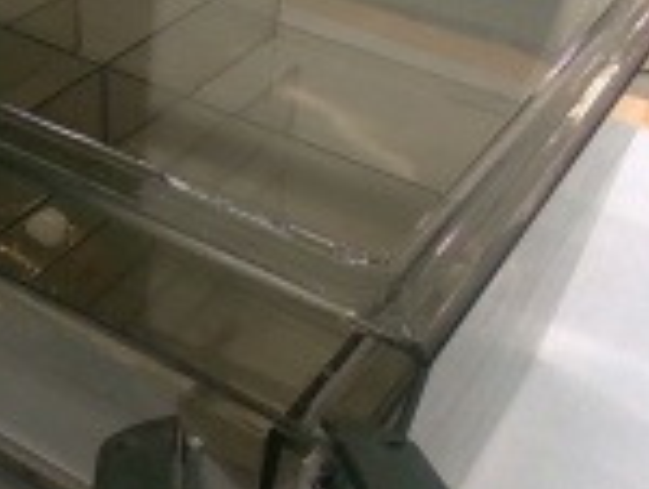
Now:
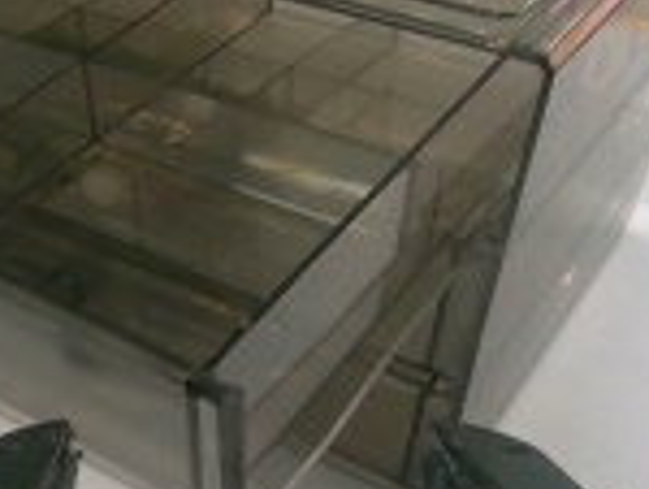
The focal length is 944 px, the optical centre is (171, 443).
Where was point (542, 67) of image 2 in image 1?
[417, 358]
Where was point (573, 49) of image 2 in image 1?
[459, 321]
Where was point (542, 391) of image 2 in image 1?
out of view
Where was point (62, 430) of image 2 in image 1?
on the gripper
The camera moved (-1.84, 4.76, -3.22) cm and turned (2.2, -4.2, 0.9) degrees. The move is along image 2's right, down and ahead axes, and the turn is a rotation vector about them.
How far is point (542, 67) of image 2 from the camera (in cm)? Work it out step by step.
Same point in image 1: (417, 358)
Lens distortion: small
Corrected for the turn = (417, 358) rotated by (-2.2, 4.2, -0.9) degrees = (491, 388)
Disparity in y = 388 - 67 = 321 px
Pixels from centre = 388 - 443 = -55 px
Depth = (focal length * move down - pixels from centre * move ahead) / disparity = (944 * 4.76 - (-55) * (-3.22)) / 321 = (4493.44 - 177.1) / 321 = 4316.34 / 321 = 13.4 cm
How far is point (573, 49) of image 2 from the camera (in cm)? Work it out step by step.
Same point in image 1: (459, 321)
Lens distortion: small
Corrected for the turn = (459, 321) rotated by (-2.2, 4.2, -0.9) degrees = (533, 350)
Disparity in y = 350 - 49 = 301 px
Pixels from centre = 350 - 443 = -93 px
Depth = (focal length * move down - pixels from centre * move ahead) / disparity = (944 * 4.76 - (-93) * (-3.22)) / 301 = (4493.44 - 299.46) / 301 = 4193.98 / 301 = 13.9 cm
